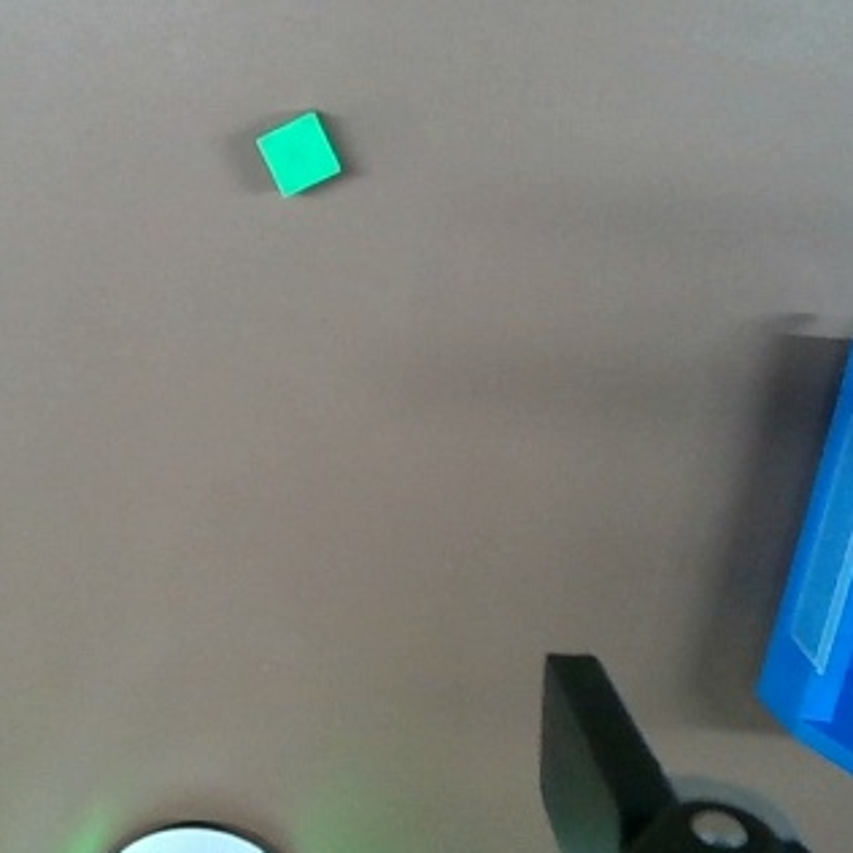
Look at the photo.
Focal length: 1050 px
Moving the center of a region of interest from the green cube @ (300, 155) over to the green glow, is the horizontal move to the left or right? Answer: Left.
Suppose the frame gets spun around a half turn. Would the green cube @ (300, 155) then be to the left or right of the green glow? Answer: Left.
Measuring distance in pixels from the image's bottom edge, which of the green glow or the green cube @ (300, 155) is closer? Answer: The green glow.
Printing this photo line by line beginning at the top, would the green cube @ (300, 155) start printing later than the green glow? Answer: No.
